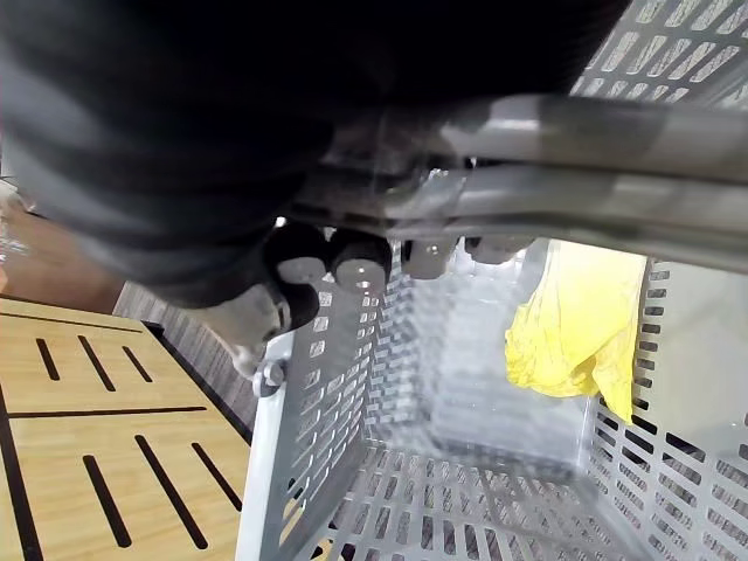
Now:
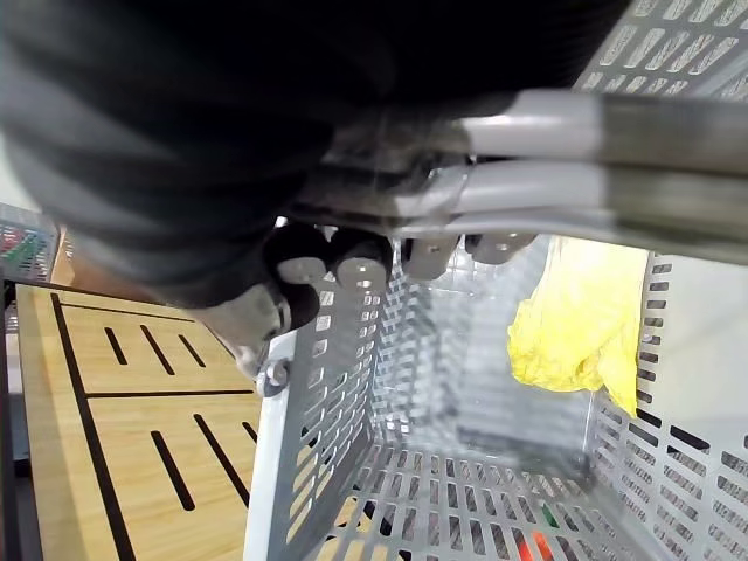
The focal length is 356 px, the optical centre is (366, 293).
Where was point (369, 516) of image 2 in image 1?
out of view
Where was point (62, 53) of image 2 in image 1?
on the gripper
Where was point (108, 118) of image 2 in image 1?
on the gripper
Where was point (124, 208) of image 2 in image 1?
on the gripper
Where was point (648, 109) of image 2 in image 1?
on the gripper
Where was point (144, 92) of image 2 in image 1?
on the gripper
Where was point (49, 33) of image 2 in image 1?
on the gripper
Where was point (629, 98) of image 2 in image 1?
on the gripper
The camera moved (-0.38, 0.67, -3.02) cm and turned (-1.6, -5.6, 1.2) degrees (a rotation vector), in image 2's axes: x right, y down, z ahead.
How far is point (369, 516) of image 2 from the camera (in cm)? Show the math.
In image 1: out of view, so can't triangulate
Depth by eye ≈ 24.2 cm
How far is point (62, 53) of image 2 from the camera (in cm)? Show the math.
In image 1: it moves with the camera, so can't triangulate
Depth by eye ≈ 3.7 cm
